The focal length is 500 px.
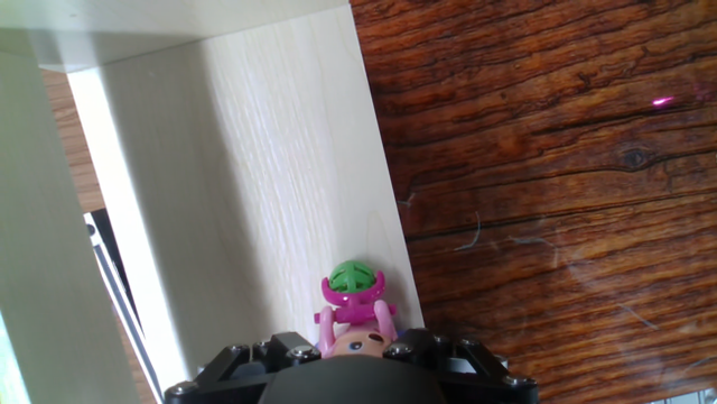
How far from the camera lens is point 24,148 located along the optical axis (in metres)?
0.225

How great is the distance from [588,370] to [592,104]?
30.3 centimetres

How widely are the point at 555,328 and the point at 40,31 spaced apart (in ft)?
1.829

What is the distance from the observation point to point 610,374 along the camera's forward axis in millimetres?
589

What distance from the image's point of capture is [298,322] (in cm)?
31.0

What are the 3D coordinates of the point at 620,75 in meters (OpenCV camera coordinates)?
(0.278, -0.131, 0.549)

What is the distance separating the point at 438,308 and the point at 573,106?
0.879 ft

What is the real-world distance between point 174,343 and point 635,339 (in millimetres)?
513

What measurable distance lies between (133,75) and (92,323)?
5.46 inches

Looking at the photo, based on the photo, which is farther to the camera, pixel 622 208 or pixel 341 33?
pixel 622 208

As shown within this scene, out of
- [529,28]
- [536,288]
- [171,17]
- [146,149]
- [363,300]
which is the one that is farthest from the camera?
[536,288]

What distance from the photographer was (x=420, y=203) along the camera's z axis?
22.30 inches

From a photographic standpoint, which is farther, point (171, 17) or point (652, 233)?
point (652, 233)

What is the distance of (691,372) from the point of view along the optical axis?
58.8cm

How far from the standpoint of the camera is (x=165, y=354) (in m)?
0.314

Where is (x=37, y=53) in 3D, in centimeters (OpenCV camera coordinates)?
(-15.5, -6.9, 24.2)

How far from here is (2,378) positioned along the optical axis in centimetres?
19.1

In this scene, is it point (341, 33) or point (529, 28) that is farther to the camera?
point (529, 28)

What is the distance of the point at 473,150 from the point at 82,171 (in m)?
0.434

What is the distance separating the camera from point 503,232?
22.42 inches

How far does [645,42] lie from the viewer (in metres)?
0.544

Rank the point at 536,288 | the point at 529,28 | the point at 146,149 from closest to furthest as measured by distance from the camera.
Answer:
the point at 146,149 < the point at 529,28 < the point at 536,288

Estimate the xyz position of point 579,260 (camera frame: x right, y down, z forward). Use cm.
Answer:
(24.5, 7.1, 57.3)
